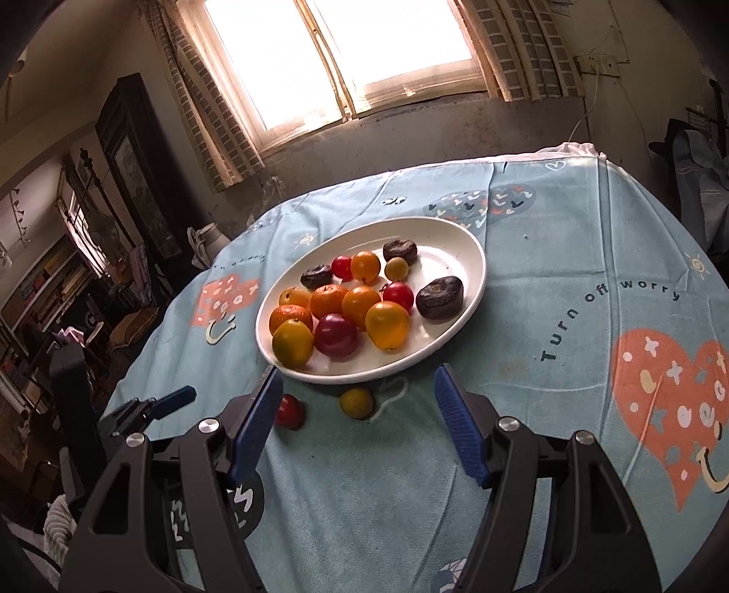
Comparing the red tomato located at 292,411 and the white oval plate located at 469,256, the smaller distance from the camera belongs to the red tomato.
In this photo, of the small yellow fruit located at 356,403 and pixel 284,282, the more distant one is pixel 284,282.
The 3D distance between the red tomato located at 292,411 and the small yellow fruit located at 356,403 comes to 57 millimeters.
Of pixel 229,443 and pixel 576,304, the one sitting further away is pixel 576,304.
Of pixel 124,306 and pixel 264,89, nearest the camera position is pixel 264,89.
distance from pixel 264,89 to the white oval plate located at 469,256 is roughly 1312 millimeters
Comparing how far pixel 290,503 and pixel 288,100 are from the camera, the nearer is pixel 290,503.
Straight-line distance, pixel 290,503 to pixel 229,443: 147 millimeters.
